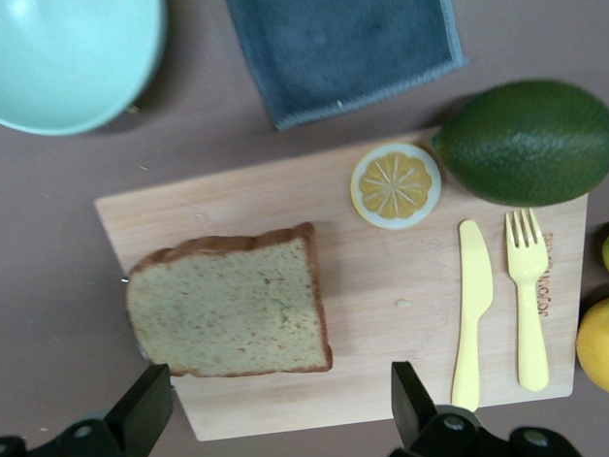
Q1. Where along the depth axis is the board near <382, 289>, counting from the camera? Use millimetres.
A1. approx. 278 millimetres

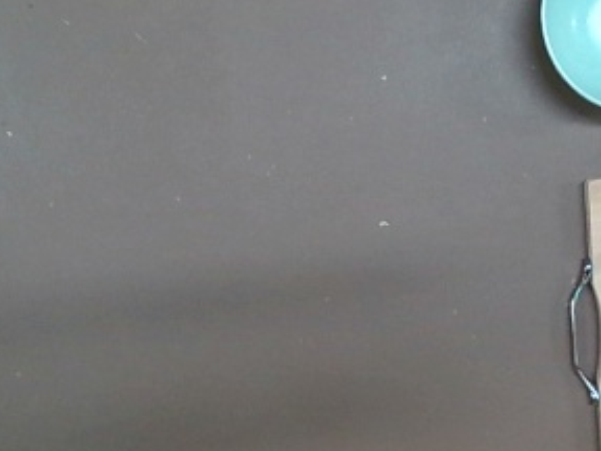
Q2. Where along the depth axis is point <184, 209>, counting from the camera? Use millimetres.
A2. approx. 650 millimetres

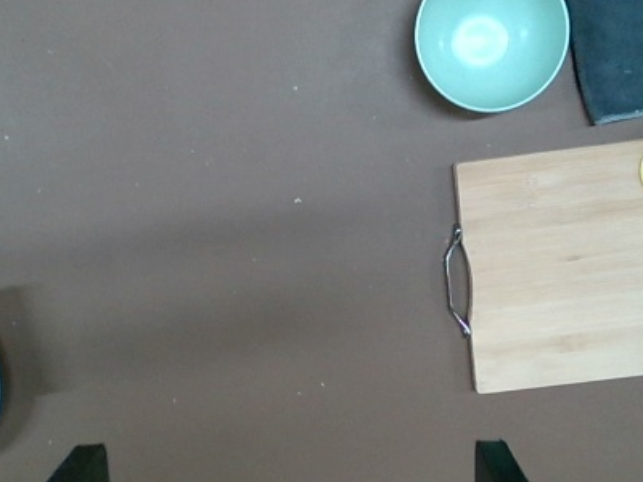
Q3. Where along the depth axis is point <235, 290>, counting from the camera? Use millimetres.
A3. approx. 630 millimetres

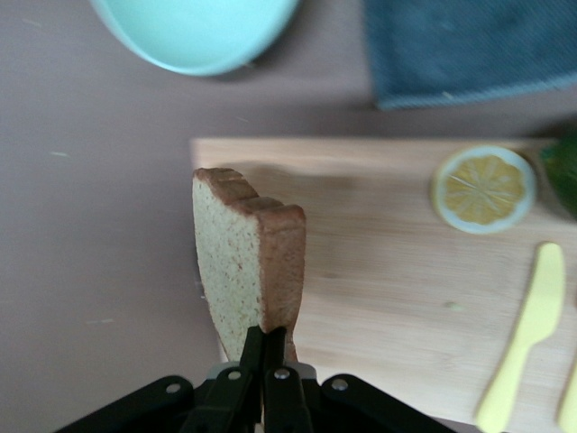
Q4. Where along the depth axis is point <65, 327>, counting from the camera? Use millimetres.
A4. approx. 428 millimetres

